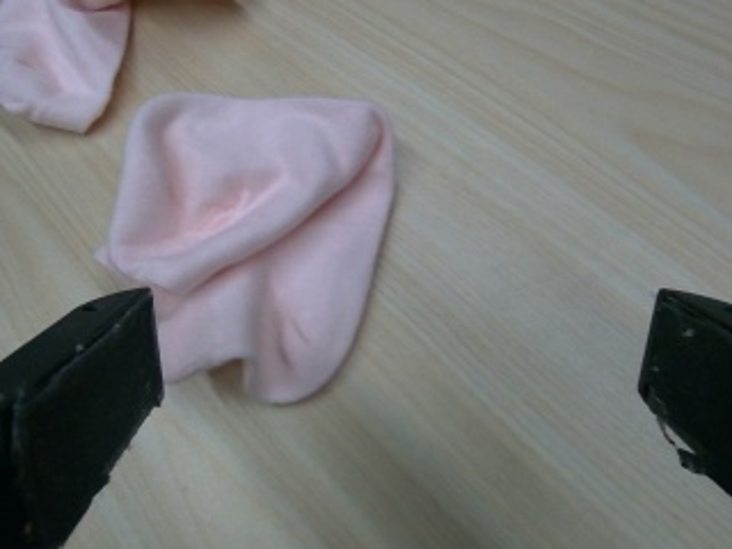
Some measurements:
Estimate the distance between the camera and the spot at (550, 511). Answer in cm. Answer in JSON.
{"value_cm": 12.8}
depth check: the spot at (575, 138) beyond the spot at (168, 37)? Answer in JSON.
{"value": false}
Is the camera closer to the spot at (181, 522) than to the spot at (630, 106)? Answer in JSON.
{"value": true}
